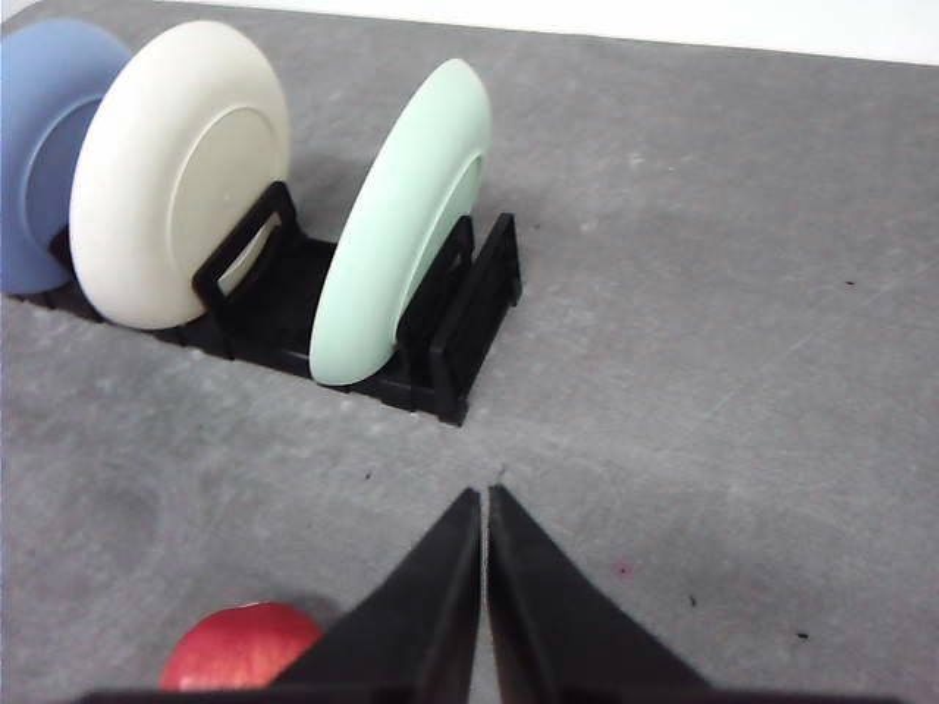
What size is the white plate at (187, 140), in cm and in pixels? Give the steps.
Actual size ≈ 18.2 cm
Edges: (93, 303), (252, 44)
Size in the image = √((252 - 93)² + (303 - 44)²) = 304 px
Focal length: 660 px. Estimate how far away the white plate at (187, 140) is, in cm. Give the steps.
Distance from the camera = focal length · actual size / size in the image = 660 · 18.2 / 304 = 39.5 cm
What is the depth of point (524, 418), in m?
0.421
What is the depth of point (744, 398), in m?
0.412
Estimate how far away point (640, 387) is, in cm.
42.5
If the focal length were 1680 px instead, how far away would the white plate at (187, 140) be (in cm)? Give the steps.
Distance from the camera = focal length · actual size / size in the image = 1680 · 18.2 / 304 = 100.6 cm
